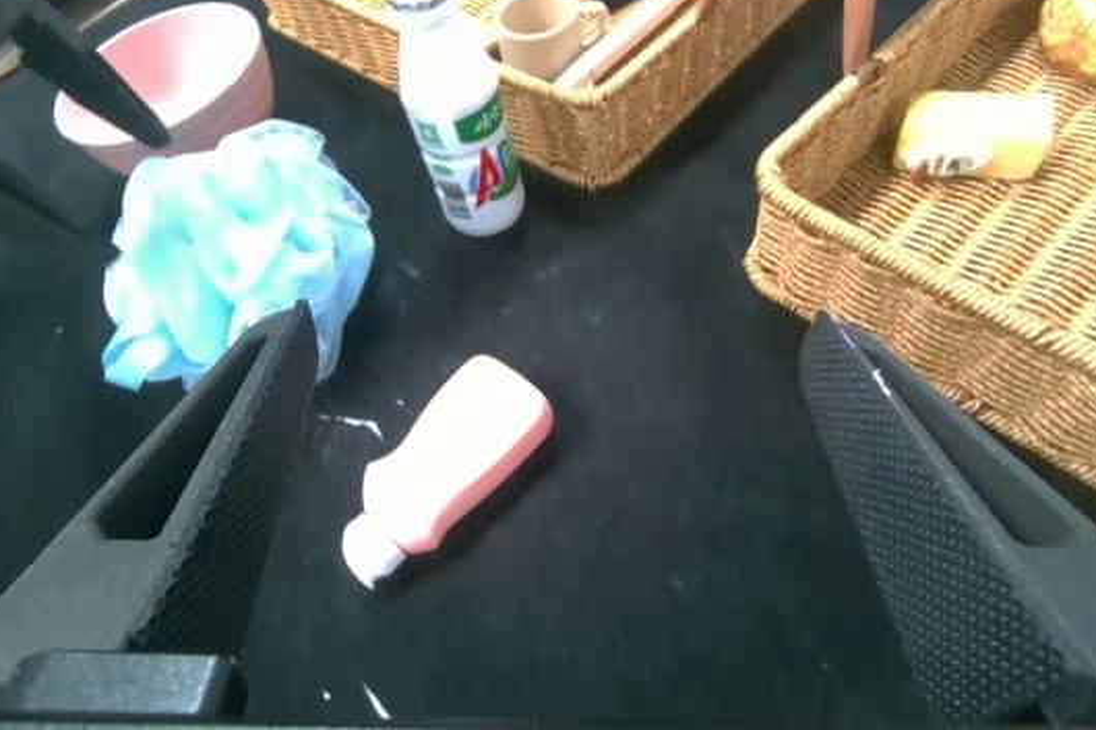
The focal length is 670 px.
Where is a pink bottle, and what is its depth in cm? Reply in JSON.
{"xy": [486, 418], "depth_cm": 31.4}
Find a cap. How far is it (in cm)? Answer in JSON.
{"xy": [373, 555], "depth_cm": 29.8}
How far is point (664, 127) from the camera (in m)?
0.415
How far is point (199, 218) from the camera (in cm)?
33.2
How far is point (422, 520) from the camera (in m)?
0.297
